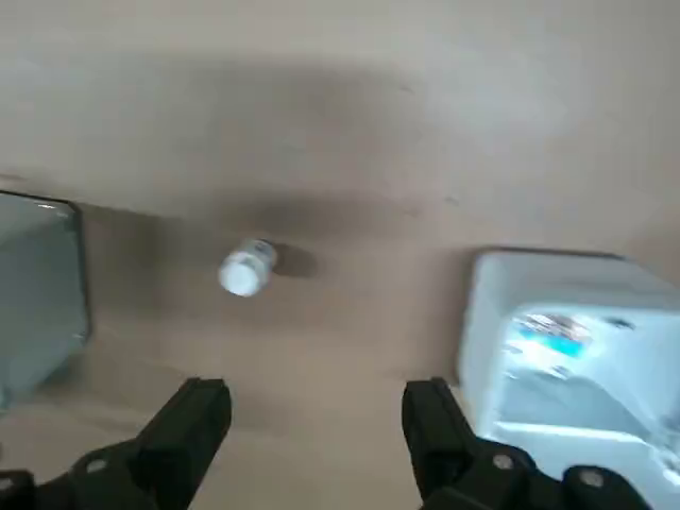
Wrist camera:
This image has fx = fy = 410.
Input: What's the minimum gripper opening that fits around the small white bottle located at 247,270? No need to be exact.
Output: Around 4 cm.
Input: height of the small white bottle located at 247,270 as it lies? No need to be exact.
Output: Around 6 cm.
